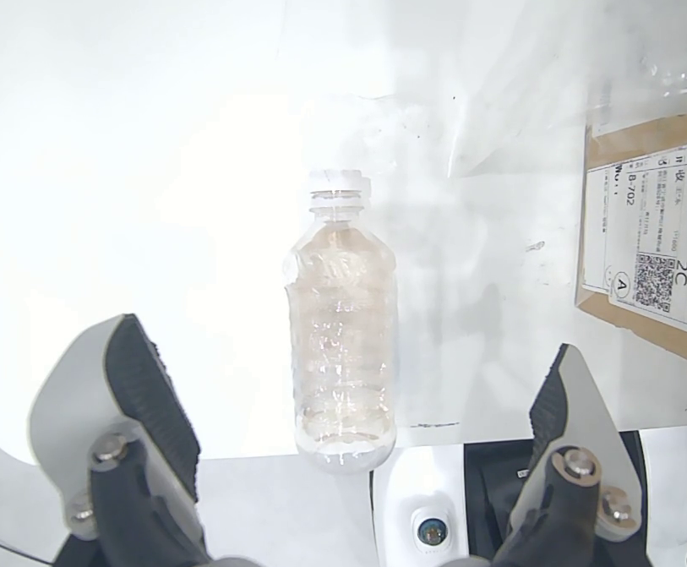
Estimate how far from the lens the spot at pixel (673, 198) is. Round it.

around 0.18 metres

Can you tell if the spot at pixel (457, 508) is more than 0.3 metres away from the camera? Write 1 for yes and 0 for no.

1

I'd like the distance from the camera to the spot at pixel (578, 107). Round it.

around 0.25 metres

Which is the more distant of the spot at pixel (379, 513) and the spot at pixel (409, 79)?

the spot at pixel (379, 513)

